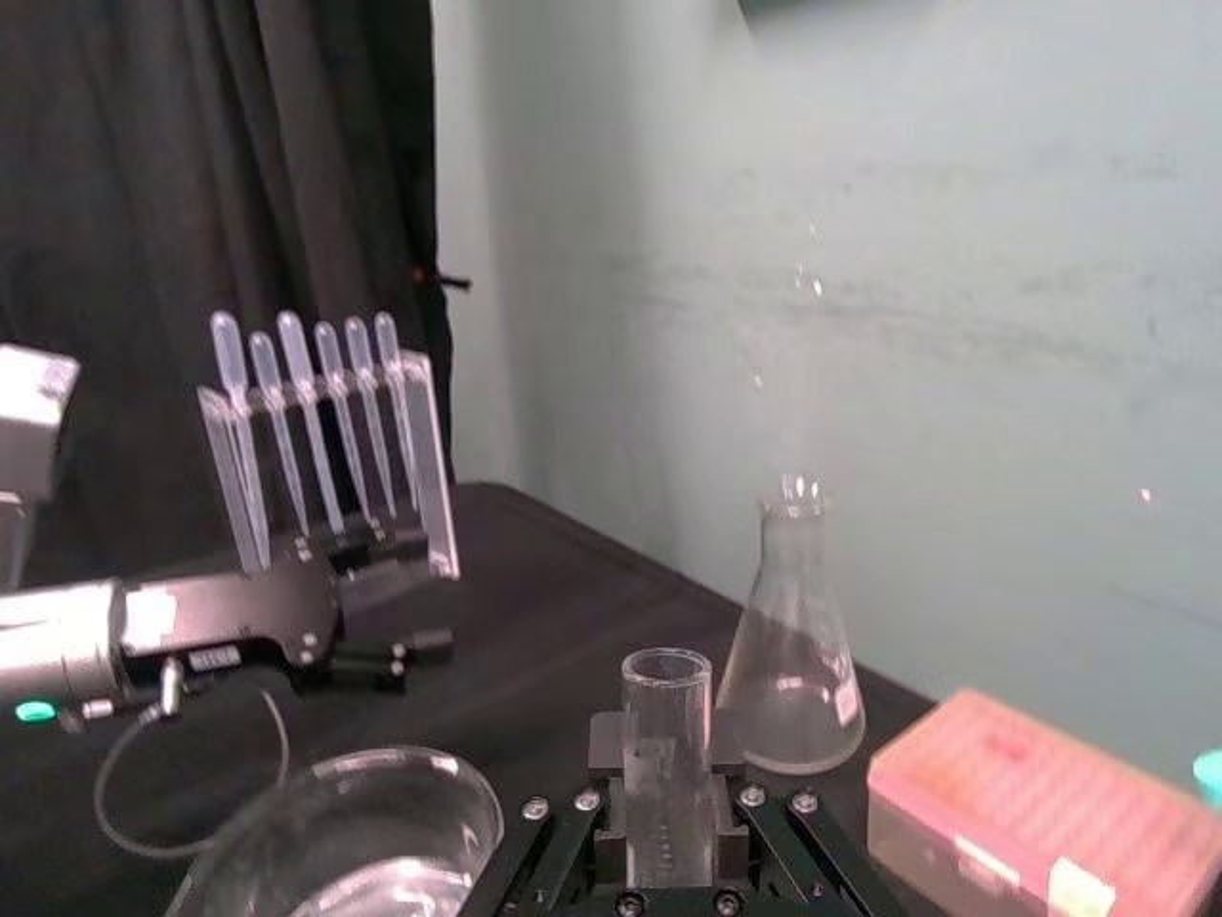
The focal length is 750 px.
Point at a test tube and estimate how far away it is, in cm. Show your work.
Pixel: (669, 788)
Edge pixels: (625, 769), (709, 766)
Size in the image = sqrt((709 - 625)^2 + (769 - 766)^2) = 84 px
Actual size: about 1.7 cm
Depth = focal length * actual size / size in the image = 750 * 1.7 / 84 = 15.2 cm
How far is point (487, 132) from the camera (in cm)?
120.4
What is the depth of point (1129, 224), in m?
0.534
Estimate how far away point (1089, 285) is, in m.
0.565
